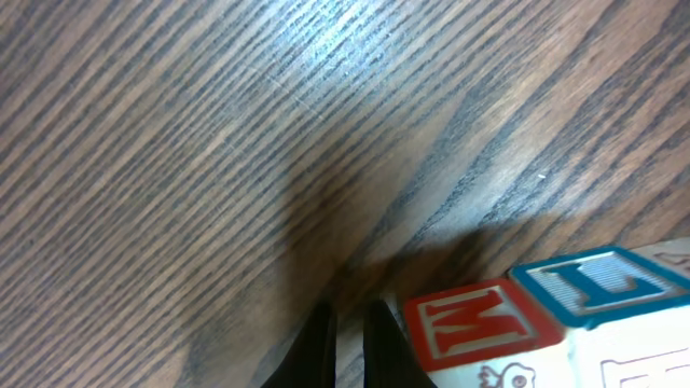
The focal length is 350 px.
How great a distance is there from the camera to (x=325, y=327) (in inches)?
3.05

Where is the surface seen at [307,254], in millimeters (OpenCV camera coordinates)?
(-11, 17, 97)

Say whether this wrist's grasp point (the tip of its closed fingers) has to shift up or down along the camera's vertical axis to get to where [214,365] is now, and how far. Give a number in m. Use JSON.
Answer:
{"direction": "down", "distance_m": 0.018}

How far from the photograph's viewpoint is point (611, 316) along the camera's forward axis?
0.071 metres

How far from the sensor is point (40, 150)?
0.306ft

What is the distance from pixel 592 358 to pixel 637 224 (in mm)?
43

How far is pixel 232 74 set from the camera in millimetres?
88

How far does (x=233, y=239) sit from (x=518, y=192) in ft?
0.255

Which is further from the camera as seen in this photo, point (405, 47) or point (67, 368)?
point (67, 368)

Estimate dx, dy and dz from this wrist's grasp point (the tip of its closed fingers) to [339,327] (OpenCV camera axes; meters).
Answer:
(-0.001, 0.005, 0.006)

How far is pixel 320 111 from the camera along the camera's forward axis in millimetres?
89

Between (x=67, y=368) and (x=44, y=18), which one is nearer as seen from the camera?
(x=44, y=18)

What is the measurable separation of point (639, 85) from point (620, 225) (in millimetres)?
36

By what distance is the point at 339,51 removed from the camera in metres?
0.086

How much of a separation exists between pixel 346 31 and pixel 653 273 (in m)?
0.093

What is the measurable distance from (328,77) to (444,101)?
1.18 inches

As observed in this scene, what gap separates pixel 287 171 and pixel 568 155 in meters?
0.073

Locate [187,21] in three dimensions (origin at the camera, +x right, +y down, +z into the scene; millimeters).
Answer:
(-39, -43, 86)

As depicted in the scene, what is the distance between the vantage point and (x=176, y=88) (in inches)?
3.51

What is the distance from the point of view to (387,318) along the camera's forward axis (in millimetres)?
81

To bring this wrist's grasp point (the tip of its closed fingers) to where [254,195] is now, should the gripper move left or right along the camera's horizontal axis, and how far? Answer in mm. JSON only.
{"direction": "left", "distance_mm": 24}

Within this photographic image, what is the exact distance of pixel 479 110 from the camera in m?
0.088

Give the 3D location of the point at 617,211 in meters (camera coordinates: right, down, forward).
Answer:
(0.072, 0.004, 0.092)

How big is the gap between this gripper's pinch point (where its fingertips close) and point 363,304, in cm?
0.8
